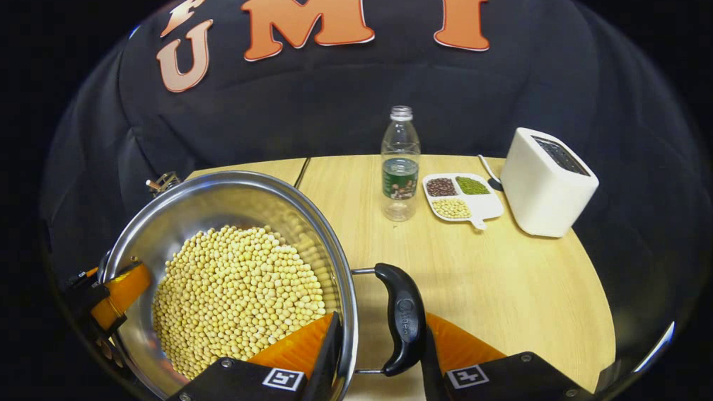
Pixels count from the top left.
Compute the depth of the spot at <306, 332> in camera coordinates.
Roughly 10.4 cm

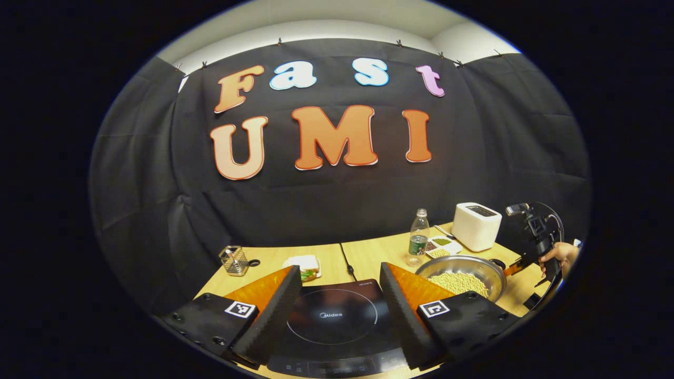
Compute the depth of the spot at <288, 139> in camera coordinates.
Roughly 62.4 cm

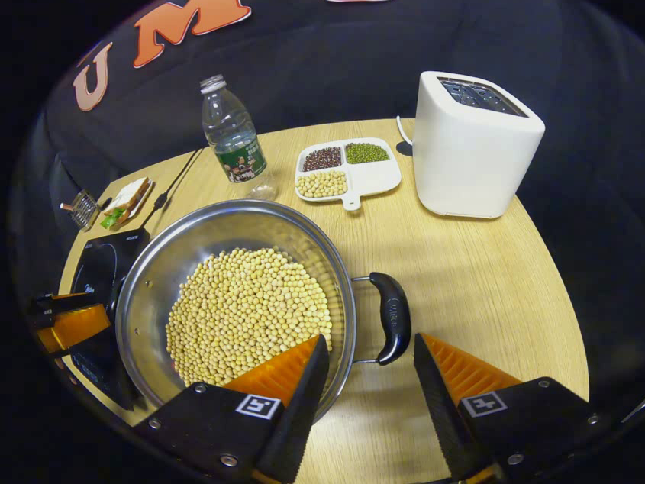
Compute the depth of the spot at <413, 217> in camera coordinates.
Roughly 26.8 cm

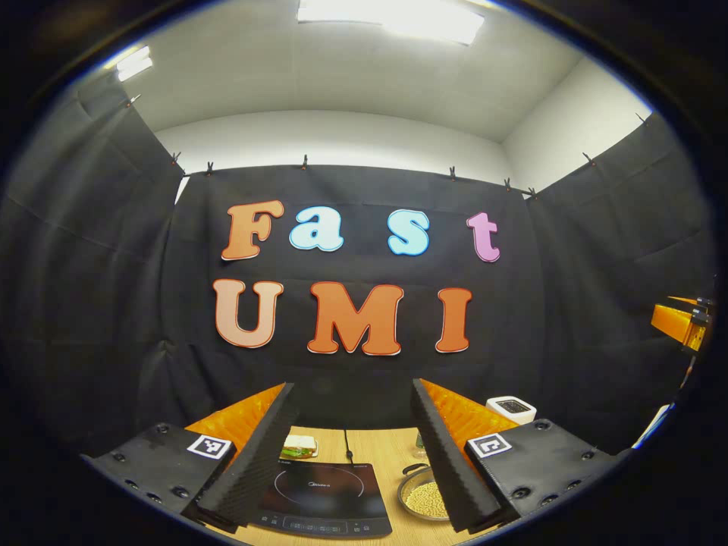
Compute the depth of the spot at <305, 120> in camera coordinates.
Roughly 221.0 cm

